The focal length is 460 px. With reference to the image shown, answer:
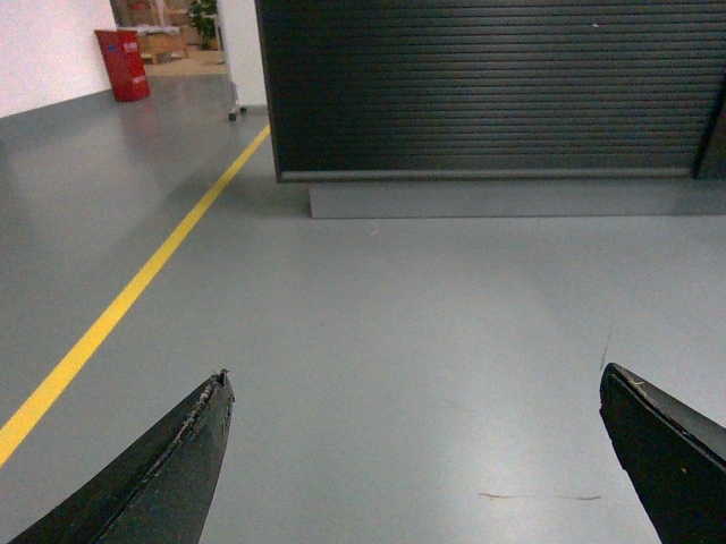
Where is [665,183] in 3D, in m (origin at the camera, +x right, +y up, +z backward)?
(0.965, 0.325, -1.497)

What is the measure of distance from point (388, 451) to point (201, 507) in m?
0.715

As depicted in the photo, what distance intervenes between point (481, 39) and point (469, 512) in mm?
1176

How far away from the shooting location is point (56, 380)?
2.967 feet

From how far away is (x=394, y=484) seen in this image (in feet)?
2.305

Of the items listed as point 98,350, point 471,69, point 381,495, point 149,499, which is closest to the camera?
point 149,499

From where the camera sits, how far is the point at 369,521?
2.141ft

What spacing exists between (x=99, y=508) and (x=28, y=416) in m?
0.987

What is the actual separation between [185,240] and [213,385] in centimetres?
146.7

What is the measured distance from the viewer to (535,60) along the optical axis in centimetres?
127.4

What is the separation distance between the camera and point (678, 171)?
143.6cm

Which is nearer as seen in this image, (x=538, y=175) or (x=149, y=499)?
(x=149, y=499)

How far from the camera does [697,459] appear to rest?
73 mm

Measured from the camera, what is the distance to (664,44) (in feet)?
4.119

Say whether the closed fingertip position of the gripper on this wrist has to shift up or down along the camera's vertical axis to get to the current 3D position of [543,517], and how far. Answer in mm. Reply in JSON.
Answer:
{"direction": "down", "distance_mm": 322}

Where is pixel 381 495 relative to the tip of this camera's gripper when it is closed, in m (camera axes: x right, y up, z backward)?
(0.004, -0.304, -0.587)

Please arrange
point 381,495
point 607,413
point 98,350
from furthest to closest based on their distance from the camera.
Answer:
1. point 98,350
2. point 381,495
3. point 607,413

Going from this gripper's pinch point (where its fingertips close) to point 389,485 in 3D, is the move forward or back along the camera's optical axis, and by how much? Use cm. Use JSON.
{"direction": "forward", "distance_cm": 60.2}

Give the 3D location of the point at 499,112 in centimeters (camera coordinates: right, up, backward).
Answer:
(37.3, 49.9, -134.5)

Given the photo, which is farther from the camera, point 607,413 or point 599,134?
point 599,134

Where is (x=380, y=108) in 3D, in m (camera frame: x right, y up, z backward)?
(0.021, 0.510, -1.340)

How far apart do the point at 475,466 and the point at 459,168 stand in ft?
3.168

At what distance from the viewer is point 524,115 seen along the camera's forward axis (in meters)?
1.349

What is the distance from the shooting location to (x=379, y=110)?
1.343m

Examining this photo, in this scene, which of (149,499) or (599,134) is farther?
(599,134)

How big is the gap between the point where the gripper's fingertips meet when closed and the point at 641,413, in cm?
4.5

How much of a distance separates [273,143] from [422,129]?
452 mm
